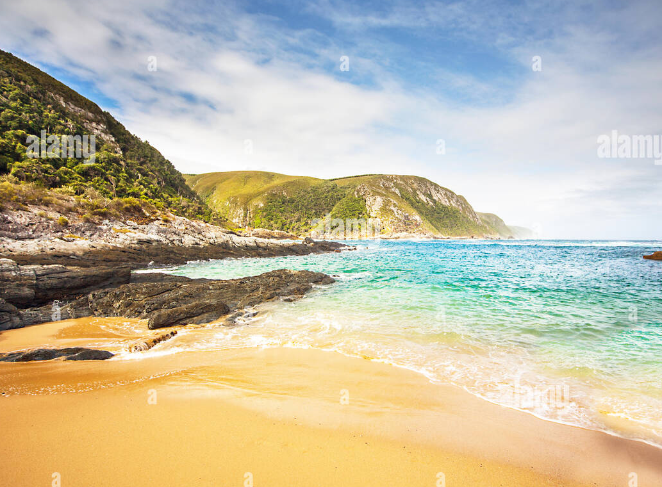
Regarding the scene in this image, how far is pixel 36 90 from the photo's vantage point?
155 feet

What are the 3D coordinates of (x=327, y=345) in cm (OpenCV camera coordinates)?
(-5, 300, 799)

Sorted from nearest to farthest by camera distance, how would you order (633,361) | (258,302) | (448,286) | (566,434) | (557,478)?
(557,478), (566,434), (633,361), (258,302), (448,286)

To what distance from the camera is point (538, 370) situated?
19.8ft

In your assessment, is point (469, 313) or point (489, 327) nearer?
point (489, 327)

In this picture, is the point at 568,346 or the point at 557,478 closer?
the point at 557,478

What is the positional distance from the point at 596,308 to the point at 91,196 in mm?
44436

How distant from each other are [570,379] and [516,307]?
6.19 metres

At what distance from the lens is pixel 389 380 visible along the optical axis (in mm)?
5750

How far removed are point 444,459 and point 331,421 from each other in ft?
5.59

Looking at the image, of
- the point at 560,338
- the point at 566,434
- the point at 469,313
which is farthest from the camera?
the point at 469,313

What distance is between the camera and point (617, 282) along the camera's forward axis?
16713mm

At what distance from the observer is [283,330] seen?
9.46 meters

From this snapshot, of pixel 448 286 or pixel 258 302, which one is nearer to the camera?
pixel 258 302

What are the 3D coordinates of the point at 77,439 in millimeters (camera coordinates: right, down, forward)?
(-3321, 2615, 3748)

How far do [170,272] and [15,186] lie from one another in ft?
48.8

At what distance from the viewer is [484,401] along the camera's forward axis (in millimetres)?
4895

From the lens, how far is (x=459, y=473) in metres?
3.06

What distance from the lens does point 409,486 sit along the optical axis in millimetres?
2838

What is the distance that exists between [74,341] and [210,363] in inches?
200

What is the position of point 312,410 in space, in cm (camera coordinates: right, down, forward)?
(-29, 283, 457)

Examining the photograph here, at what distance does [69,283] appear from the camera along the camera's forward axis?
14.6 m

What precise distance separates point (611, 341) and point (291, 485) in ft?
31.8
